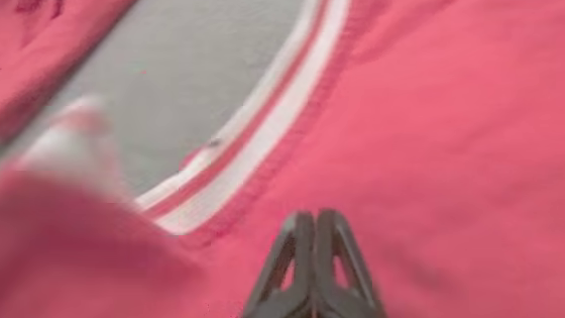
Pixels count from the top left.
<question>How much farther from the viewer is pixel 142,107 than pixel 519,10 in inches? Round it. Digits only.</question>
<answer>5</answer>
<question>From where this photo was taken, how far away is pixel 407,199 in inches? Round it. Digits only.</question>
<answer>4</answer>
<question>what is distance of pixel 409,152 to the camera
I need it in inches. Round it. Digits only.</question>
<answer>4</answer>
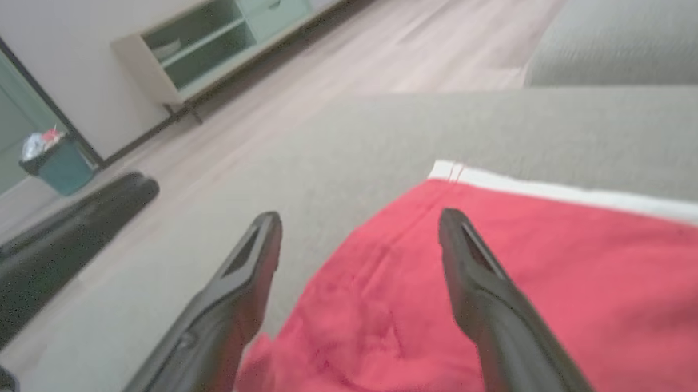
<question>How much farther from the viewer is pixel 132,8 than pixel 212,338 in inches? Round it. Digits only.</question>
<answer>76</answer>
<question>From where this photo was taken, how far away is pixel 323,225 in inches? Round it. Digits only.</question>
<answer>12</answer>
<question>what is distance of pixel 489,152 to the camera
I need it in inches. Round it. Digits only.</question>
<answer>12</answer>
